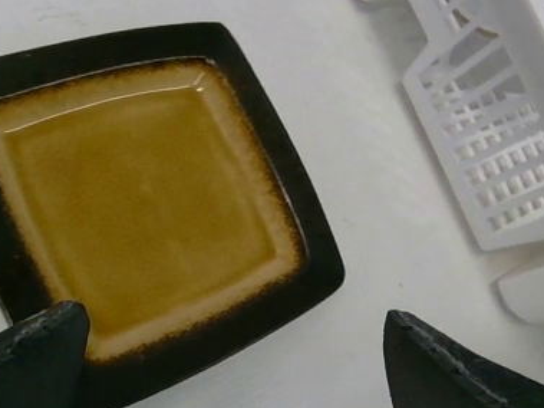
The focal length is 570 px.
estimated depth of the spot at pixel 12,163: 295 mm
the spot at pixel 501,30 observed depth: 367 mm
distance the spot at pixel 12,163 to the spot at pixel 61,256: 55 mm
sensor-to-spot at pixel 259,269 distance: 345 mm
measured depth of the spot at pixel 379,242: 410 mm
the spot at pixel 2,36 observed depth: 331 mm
